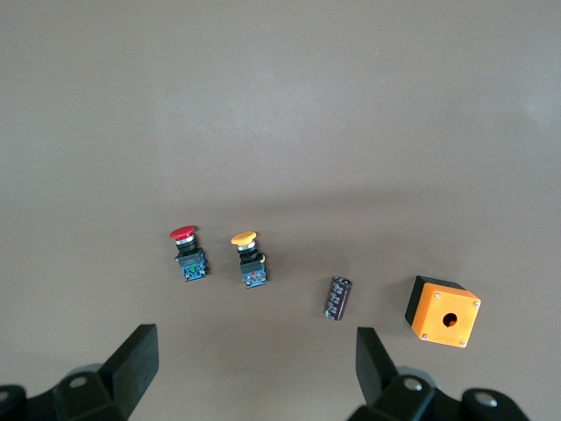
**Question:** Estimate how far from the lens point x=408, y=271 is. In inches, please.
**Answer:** around 21.2 inches

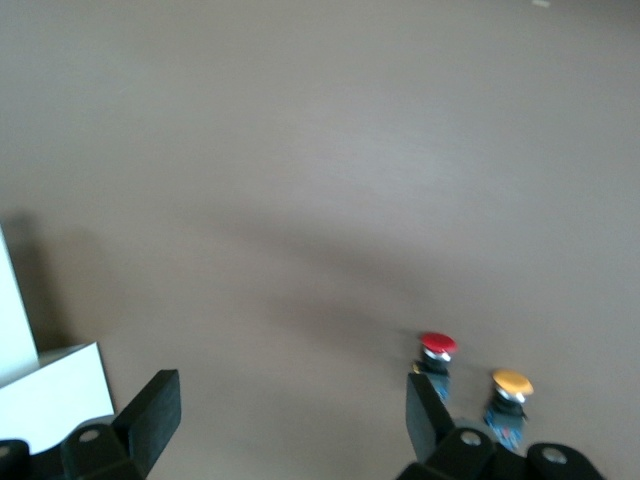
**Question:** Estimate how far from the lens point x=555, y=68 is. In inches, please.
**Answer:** around 16.0 inches

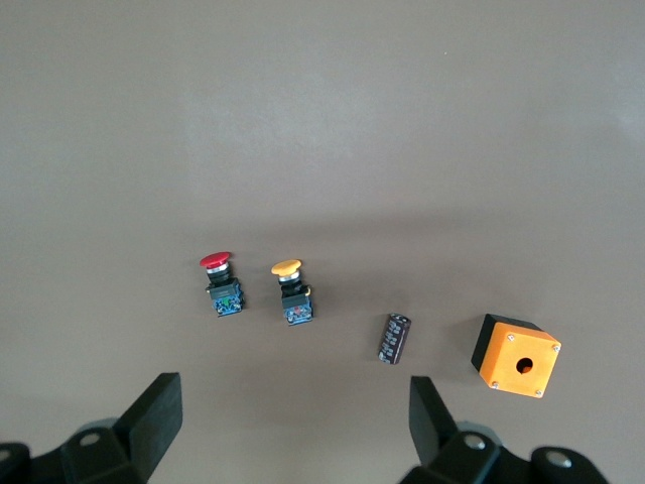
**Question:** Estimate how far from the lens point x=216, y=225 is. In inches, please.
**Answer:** around 20.0 inches

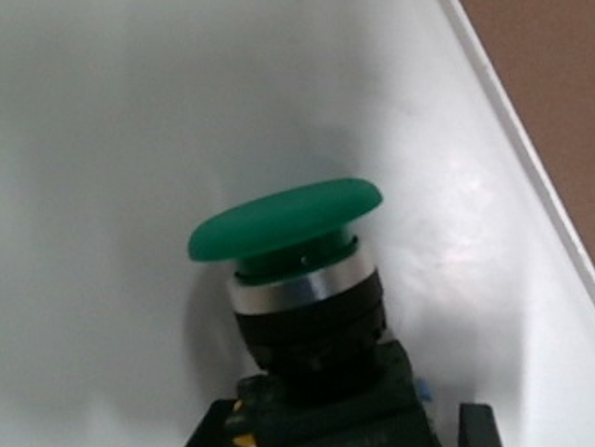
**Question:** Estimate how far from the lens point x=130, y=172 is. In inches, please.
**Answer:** around 6.5 inches

